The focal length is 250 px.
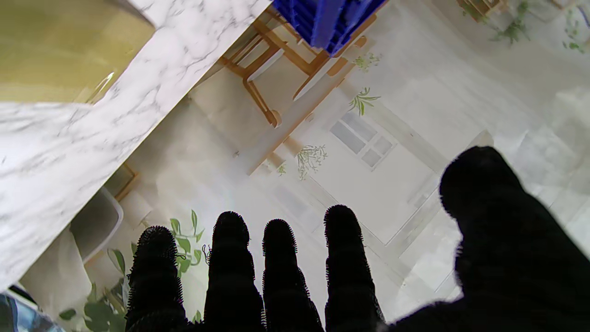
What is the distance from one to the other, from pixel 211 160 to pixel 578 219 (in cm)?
96.7

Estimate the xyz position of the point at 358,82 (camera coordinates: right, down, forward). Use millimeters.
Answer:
(184, -230, 669)

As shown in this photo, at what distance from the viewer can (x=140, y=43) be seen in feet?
0.628

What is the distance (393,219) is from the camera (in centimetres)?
61.7

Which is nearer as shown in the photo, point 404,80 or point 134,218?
point 134,218

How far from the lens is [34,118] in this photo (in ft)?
0.755

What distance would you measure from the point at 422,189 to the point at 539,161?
330mm

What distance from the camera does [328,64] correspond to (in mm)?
681

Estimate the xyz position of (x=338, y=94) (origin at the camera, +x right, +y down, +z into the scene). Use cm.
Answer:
(13.2, -19.9, 66.9)

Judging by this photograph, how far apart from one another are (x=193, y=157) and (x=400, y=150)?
509 millimetres

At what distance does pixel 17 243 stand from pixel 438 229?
827 millimetres

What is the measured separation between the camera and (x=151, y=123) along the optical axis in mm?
441

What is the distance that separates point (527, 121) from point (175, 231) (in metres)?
0.920

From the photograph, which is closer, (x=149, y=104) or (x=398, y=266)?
(x=149, y=104)

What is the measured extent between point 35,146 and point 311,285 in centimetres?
56.1

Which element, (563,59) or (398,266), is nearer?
(398,266)

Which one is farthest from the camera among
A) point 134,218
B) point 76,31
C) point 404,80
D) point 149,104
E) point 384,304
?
point 404,80

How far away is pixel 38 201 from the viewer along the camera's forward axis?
34.6 centimetres

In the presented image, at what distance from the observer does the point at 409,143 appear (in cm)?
63.8

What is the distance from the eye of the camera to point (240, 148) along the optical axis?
652 millimetres

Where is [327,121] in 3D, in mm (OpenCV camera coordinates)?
(102, -126, 660)

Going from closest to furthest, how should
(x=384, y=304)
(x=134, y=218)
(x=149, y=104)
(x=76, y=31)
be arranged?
(x=76, y=31) → (x=149, y=104) → (x=134, y=218) → (x=384, y=304)

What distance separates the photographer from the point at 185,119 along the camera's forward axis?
594mm
